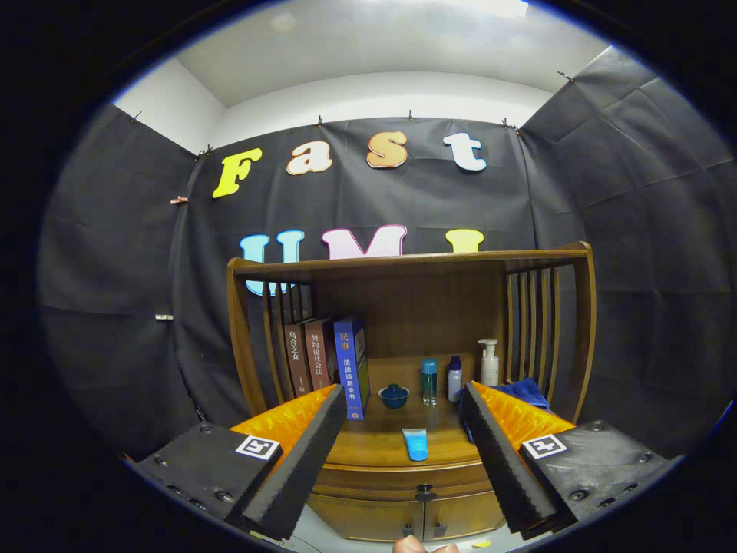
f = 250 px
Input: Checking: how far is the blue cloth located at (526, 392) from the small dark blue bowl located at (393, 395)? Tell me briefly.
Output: It comes to 0.29 m.
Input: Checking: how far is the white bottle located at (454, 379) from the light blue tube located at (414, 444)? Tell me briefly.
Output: It comes to 0.23 m.
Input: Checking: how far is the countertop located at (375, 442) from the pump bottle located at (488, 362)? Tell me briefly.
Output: It comes to 0.33 m.
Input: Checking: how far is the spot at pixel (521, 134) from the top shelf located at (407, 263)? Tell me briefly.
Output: It comes to 1.37 m.
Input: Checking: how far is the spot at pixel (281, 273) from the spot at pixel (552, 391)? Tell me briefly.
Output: It comes to 0.54 m.
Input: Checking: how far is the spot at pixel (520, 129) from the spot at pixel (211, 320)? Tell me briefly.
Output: It comes to 1.96 m.
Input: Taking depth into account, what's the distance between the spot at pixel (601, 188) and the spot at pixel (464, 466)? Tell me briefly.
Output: 1.05 m or so.
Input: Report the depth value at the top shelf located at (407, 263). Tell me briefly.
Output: Roughly 0.31 m.
